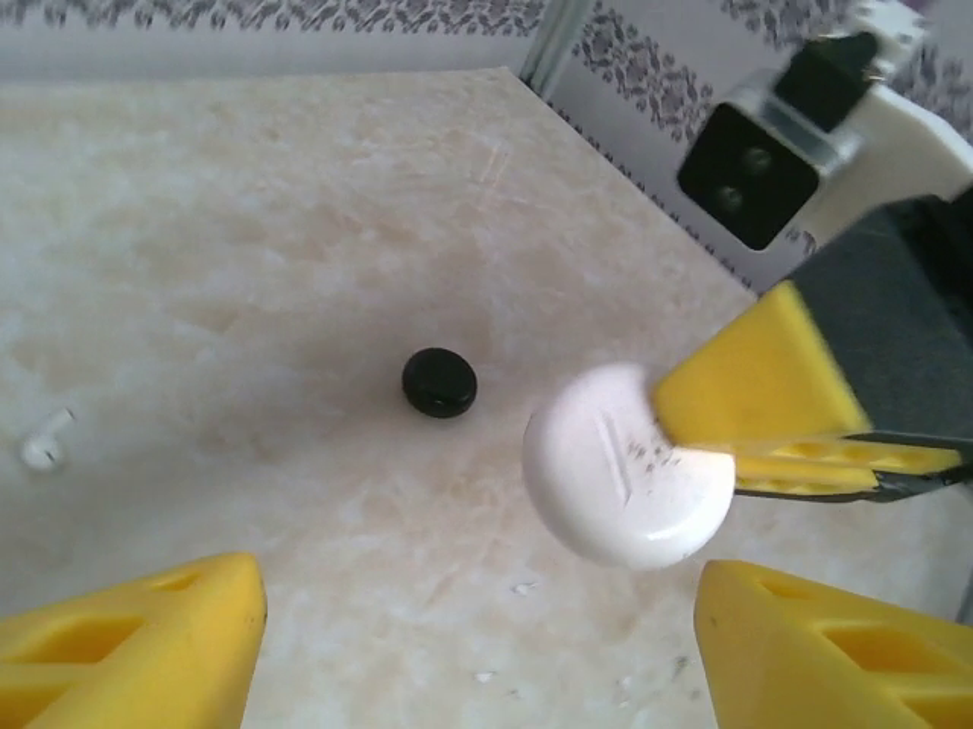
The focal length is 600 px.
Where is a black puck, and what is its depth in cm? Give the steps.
Position in the image: (440, 381)
Edge pixels: (402, 383), (476, 383)
Apparent size = 476 - 402 = 74 px
True size: about 4.8 cm
Depth = focal length * true size / apparent size = 600 * 4.8 / 74 = 38.9 cm
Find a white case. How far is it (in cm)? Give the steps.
Position in the image: (631, 473)
Edge pixels: (547, 401), (699, 550)
Apparent size = sqrt((699 - 547)^2 + (550 - 401)^2) = 213 px
True size: about 4.7 cm
Depth = focal length * true size / apparent size = 600 * 4.7 / 213 = 13.2 cm
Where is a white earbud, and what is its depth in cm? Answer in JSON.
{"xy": [44, 439], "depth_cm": 28.5}
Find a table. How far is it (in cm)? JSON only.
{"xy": [228, 228], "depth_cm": 41.5}
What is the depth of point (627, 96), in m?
0.73
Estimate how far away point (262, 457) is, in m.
0.32
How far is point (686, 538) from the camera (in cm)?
13.1
